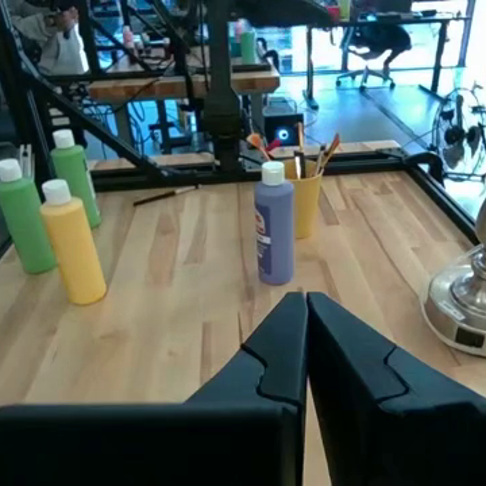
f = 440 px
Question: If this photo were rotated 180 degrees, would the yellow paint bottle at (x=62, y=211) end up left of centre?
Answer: no

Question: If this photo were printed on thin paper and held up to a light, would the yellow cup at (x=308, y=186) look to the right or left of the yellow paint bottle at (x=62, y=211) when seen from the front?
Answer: right

